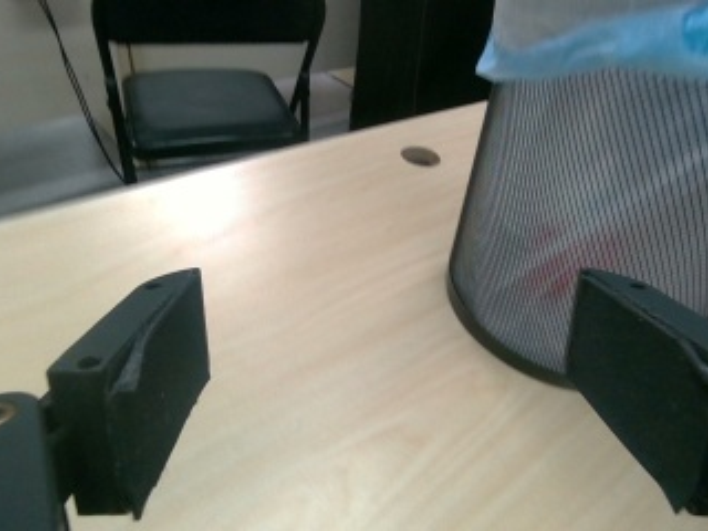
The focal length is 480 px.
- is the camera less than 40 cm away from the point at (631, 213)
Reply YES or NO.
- YES
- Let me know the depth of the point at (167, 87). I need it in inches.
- 46.9 in
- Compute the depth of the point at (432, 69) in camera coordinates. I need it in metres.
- 1.723 m
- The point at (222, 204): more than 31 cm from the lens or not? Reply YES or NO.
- YES
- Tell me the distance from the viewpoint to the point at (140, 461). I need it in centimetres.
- 7.0 cm
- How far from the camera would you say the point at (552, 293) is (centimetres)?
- 31.4 cm
